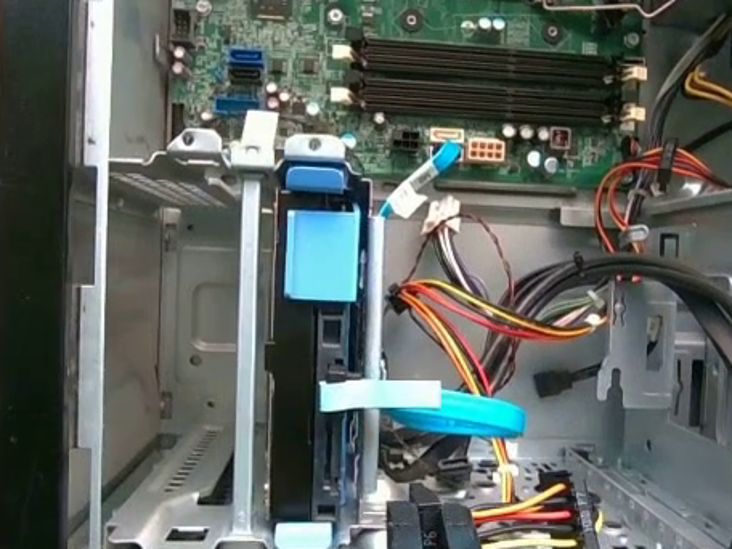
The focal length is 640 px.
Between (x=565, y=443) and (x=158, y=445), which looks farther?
(x=565, y=443)

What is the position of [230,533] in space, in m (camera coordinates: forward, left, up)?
(0.190, 0.041, -0.078)

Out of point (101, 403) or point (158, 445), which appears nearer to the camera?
point (101, 403)

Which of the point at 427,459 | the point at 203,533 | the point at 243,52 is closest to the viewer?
the point at 203,533

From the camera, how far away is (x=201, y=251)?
0.336 meters

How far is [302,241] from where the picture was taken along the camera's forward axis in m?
0.186

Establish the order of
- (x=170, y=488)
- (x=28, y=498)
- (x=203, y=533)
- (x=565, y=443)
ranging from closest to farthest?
1. (x=28, y=498)
2. (x=203, y=533)
3. (x=170, y=488)
4. (x=565, y=443)

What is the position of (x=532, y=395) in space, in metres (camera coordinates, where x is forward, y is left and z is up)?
(0.349, -0.093, -0.068)

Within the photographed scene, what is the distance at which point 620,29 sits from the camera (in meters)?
0.332

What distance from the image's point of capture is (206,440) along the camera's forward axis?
300mm

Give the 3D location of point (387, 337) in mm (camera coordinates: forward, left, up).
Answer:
(342, -12, -34)

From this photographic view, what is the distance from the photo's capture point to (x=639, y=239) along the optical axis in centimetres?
30.2

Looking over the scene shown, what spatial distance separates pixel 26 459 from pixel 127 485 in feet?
0.271

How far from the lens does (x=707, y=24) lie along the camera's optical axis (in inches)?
13.24

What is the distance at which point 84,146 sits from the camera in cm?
17.2

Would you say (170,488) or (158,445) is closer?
(170,488)

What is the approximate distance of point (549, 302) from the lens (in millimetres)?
301

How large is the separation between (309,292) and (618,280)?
0.172 meters

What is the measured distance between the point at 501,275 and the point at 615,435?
0.112 metres

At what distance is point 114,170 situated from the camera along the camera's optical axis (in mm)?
192

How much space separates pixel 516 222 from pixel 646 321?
0.286 feet

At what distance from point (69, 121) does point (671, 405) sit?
276mm

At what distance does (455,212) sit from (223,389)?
153 mm
